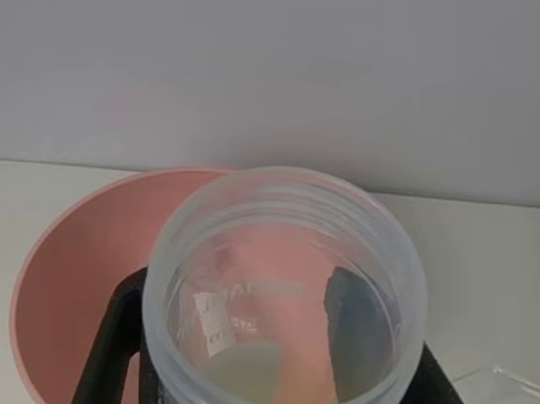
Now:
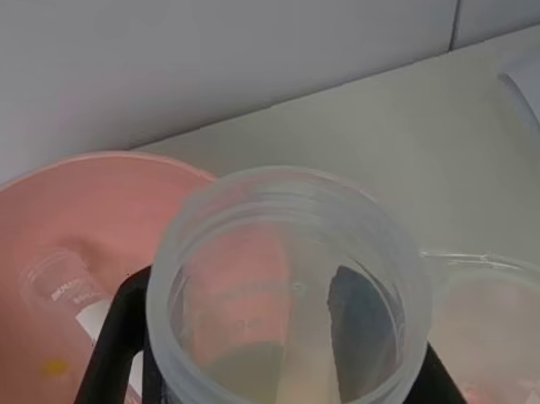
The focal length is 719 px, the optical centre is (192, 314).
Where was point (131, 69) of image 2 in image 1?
[309, 117]
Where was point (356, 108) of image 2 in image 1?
[489, 228]
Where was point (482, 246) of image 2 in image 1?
out of view
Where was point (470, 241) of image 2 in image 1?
out of view
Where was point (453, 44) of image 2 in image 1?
out of view
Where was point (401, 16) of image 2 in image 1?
out of view
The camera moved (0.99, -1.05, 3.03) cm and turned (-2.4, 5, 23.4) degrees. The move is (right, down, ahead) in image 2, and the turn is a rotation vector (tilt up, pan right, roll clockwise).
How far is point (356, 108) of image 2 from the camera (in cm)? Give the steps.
Same point in image 1: (489, 228)
Lens distortion: small
Corrected for the turn = (489, 228) rotated by (2.4, -5, -23.4) degrees = (359, 104)
Shift in y = 104 − 108 = -4 px, too small to triangulate
Depth by eye ≈ 38.1 cm
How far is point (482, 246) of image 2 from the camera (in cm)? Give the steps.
Same point in image 1: out of view, so can't triangulate
Depth by eye ≈ 33.3 cm
